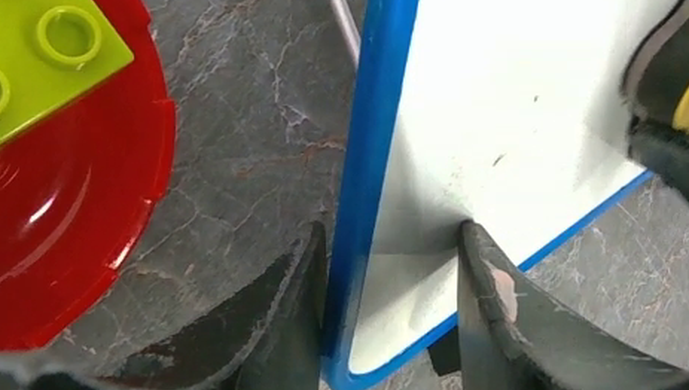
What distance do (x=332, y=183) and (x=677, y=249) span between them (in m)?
0.185

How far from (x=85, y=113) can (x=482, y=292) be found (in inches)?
3.27

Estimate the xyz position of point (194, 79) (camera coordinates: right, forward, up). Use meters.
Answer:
(-0.038, 0.167, 0.030)

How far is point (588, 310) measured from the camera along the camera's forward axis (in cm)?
24.5

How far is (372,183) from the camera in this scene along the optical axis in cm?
11.0

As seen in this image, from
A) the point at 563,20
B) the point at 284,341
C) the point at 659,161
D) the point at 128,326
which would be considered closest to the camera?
the point at 284,341

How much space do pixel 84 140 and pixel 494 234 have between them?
0.095 m

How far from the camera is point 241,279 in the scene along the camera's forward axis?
0.170 meters

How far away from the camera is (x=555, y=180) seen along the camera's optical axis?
0.169 meters

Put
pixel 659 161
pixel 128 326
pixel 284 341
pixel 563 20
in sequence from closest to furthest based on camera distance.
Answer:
pixel 284 341 → pixel 563 20 → pixel 128 326 → pixel 659 161

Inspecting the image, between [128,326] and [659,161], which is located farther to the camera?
[659,161]

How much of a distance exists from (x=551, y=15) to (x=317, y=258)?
0.215 feet

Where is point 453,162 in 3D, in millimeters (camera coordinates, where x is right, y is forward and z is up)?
(22, 125, 6)

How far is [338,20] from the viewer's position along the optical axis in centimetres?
19.2

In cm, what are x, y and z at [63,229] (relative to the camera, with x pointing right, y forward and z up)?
(-5.3, 12.8, -0.6)

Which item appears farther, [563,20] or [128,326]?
[128,326]

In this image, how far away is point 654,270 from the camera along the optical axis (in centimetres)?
27.2

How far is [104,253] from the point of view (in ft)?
0.421

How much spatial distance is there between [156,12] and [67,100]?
0.215ft

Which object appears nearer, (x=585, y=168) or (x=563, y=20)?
(x=563, y=20)

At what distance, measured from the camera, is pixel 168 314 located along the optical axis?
16.0cm

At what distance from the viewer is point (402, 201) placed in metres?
0.119
